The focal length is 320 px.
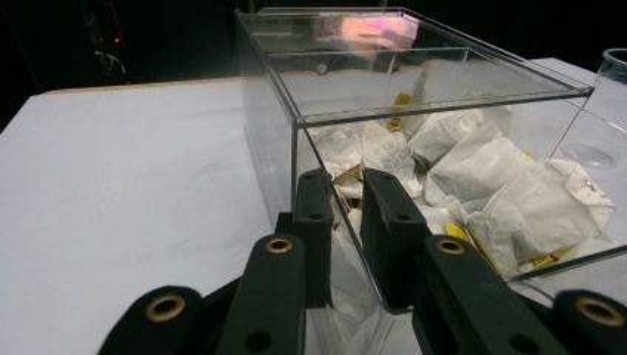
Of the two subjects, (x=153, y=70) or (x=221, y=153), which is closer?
(x=221, y=153)

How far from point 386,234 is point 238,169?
0.704 feet

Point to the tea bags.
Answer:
[502,193]

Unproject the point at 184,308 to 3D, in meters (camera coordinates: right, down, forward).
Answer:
(-0.023, 0.023, 0.057)

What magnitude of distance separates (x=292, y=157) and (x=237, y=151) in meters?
0.20

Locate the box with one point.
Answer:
[413,95]

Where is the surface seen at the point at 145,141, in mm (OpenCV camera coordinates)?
(-158, -34, 300)

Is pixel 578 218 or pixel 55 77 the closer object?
pixel 578 218

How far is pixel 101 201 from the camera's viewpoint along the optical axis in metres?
0.23

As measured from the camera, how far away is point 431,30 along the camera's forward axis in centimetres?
25.7

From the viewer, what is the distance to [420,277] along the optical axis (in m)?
0.07

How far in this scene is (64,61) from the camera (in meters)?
1.13

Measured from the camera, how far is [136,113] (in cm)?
34.1

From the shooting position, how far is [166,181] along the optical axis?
25.8 centimetres

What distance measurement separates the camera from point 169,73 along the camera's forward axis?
1680mm

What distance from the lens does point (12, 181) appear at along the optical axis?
0.25 metres

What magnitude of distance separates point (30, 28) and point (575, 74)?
1.44 meters

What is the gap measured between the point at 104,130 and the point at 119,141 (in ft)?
0.10

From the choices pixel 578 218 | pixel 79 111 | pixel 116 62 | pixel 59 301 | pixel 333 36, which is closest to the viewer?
pixel 578 218
